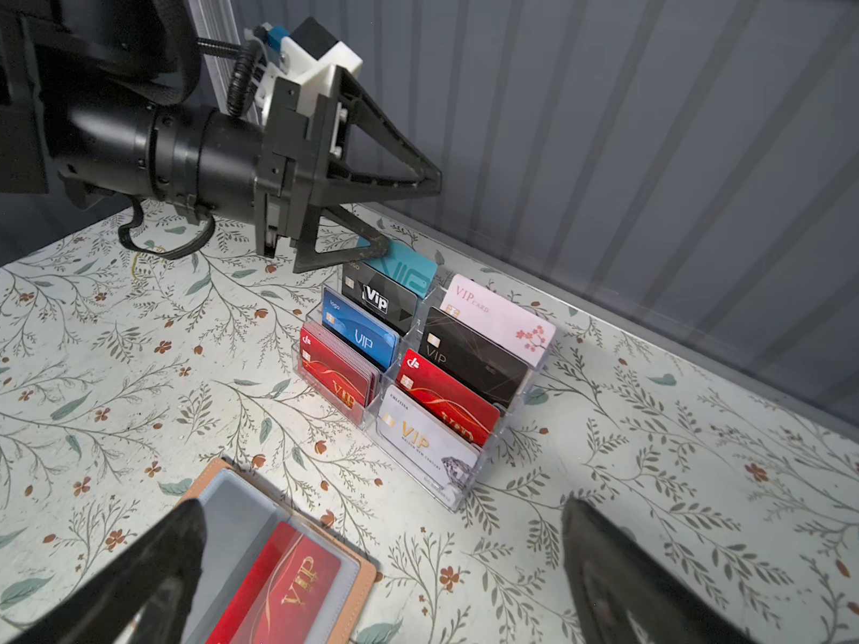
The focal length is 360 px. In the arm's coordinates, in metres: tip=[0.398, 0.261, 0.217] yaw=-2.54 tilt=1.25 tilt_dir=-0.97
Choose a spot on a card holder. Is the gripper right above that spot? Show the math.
Card holder: at (364, 580)
Going straight down, the gripper lands at: (380, 629)
Error right in the image: about -0.011 m
Error up in the image: about 0.025 m
Image right, in the arm's axes = (cos(yaw), sin(yaw)) = (cos(-2.54), sin(-2.54)) = (-0.824, -0.566)
Image up, in the arm's axes = (-sin(yaw), cos(yaw)) = (0.566, -0.824)
Move = error right * image right + error up * image up = -0.011 * (-0.824, -0.566) + 0.025 * (0.566, -0.824) = (0.023, -0.014) m
Target = tip + move = (0.398, 0.261) + (0.023, -0.014) = (0.421, 0.247) m
Distance to move = sqrt(0.023^2 + (-0.014)^2) = 0.027 m
Lined up (within 0.02 m)? 0.027 >= 0.02, so no
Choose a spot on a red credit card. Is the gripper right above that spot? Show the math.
Red credit card: at (289, 585)
Going straight down, the gripper lands at: (380, 629)
Error right in the image: about -0.062 m
Error up in the image: about 0.021 m
Image right, in the arm's axes = (cos(yaw), sin(yaw)) = (cos(-2.54), sin(-2.54)) = (-0.824, -0.566)
Image up, in the arm's axes = (-sin(yaw), cos(yaw)) = (0.566, -0.824)
Move = error right * image right + error up * image up = -0.062 * (-0.824, -0.566) + 0.021 * (0.566, -0.824) = (0.063, 0.018) m
Target = tip + move = (0.398, 0.261) + (0.063, 0.018) = (0.461, 0.279) m
Distance to move = sqrt(0.063^2 + 0.018^2) = 0.066 m
Lined up (within 0.02 m)? 0.066 >= 0.02, so no
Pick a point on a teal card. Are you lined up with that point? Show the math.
Teal card: at (414, 264)
Going straight down, the gripper lands at: (380, 629)
Error right in the image: about 0.028 m
Error up in the image: about 0.222 m
Image right, in the arm's axes = (cos(yaw), sin(yaw)) = (cos(-2.54), sin(-2.54)) = (-0.824, -0.566)
Image up, in the arm's axes = (-sin(yaw), cos(yaw)) = (0.566, -0.824)
Move = error right * image right + error up * image up = 0.028 * (-0.824, -0.566) + 0.222 * (0.566, -0.824) = (0.103, -0.199) m
Target = tip + move = (0.398, 0.261) + (0.103, -0.199) = (0.501, 0.062) m
Distance to move = sqrt(0.103^2 + (-0.199)^2) = 0.224 m
Lined up (within 0.02 m)? 0.224 >= 0.02, so no
